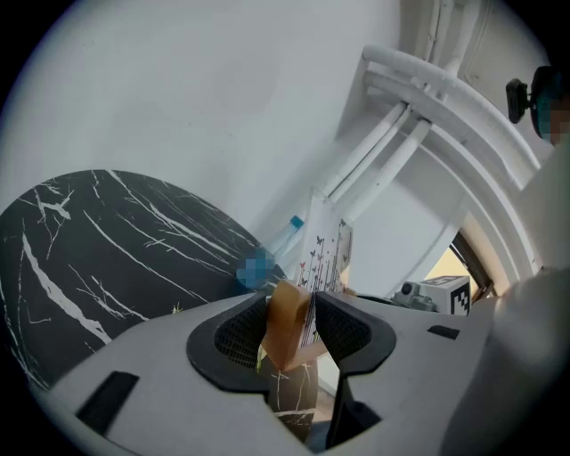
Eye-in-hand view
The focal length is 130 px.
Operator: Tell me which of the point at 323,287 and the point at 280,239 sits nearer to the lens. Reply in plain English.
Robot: I'd say the point at 323,287.
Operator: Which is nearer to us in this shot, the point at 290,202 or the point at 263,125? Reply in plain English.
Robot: Looks like the point at 263,125.
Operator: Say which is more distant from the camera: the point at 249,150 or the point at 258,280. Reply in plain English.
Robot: The point at 249,150 is deeper.
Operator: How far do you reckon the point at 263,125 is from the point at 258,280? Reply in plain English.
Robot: The distance is about 24.5 inches.
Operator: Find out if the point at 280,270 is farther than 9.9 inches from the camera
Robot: yes
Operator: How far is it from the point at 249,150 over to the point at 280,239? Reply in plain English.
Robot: Just about 19.1 inches.
